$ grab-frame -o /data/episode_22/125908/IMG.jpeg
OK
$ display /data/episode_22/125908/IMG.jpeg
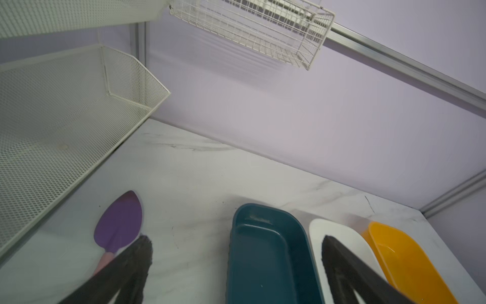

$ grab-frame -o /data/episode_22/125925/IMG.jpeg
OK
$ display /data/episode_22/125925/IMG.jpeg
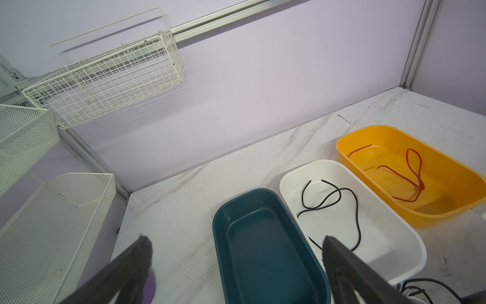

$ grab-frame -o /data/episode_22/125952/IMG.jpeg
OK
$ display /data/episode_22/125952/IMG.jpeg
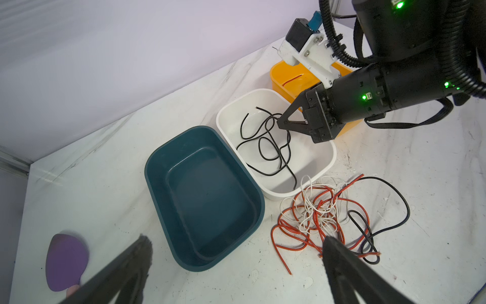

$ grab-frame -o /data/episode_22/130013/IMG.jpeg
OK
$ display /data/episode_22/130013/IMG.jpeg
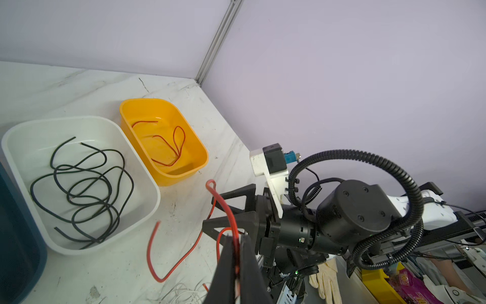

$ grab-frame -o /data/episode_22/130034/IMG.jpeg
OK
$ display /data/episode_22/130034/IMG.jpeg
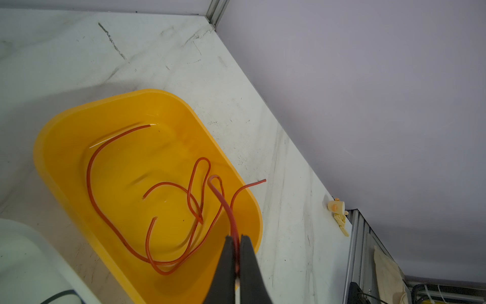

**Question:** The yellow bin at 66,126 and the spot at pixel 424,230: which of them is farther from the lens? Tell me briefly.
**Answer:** That's the spot at pixel 424,230.

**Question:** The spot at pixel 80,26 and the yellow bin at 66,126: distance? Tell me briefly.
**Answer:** They're about 20.6 centimeters apart.

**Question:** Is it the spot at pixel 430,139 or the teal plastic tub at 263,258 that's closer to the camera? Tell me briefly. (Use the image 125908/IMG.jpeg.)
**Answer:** The teal plastic tub at 263,258.

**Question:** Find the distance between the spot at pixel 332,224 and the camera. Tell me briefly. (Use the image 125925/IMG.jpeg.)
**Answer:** Estimated at 37.5 centimeters.

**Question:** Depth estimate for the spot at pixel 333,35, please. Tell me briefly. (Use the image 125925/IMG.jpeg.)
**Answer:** Roughly 53.7 centimeters.

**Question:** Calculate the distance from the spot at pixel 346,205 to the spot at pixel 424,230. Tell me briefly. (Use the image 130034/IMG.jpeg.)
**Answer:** I'd say 18.4 centimeters.

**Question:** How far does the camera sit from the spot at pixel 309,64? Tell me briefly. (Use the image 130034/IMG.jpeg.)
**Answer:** It's about 44.4 centimeters away.

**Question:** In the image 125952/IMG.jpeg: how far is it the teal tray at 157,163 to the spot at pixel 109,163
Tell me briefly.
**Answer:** Best guess: 18.0 centimeters.

